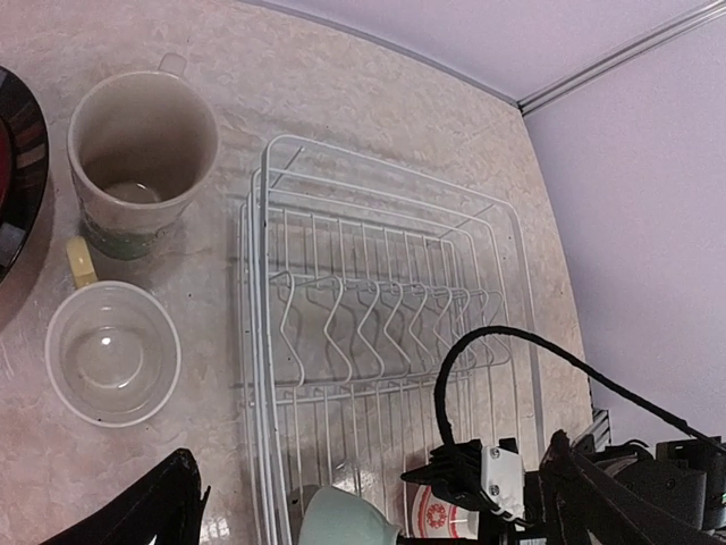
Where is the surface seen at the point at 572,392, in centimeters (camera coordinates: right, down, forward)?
(38.9, 22.3, 66.0)

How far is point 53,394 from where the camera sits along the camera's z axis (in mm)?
229

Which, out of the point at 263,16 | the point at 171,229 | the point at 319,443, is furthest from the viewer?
the point at 263,16

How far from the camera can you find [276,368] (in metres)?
0.347

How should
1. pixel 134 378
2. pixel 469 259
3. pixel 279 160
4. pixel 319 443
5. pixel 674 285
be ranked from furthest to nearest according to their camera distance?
pixel 674 285 > pixel 469 259 > pixel 279 160 > pixel 319 443 > pixel 134 378

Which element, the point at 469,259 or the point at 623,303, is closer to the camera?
the point at 469,259

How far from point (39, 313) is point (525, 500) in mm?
379

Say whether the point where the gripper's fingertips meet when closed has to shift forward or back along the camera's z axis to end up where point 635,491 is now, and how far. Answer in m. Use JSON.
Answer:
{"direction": "forward", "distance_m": 0.064}

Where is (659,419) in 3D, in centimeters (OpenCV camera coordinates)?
(63.2, 31.2, 65.5)

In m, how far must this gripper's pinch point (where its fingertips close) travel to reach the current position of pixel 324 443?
0.286

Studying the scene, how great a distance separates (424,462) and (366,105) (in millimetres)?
454

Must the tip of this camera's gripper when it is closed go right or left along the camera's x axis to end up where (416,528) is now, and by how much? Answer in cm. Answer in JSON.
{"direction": "right", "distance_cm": 5.4}

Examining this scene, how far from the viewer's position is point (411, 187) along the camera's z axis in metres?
0.515

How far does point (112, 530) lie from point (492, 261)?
1.925 ft

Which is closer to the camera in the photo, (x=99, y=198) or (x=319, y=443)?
(x=99, y=198)

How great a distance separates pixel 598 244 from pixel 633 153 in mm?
213

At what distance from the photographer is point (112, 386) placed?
10.10 inches

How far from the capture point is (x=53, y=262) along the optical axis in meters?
0.251

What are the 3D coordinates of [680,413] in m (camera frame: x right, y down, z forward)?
(0.641, 0.285, 0.601)

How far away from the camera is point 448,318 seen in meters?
0.498

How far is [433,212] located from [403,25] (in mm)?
324

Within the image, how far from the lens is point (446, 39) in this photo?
0.611 metres

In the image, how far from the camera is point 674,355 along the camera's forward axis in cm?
62.2

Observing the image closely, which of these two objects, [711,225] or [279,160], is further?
[711,225]

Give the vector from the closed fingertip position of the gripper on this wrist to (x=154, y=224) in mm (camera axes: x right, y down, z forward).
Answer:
(-125, -80, 119)

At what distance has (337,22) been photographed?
0.534 m

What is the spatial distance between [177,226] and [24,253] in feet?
0.454
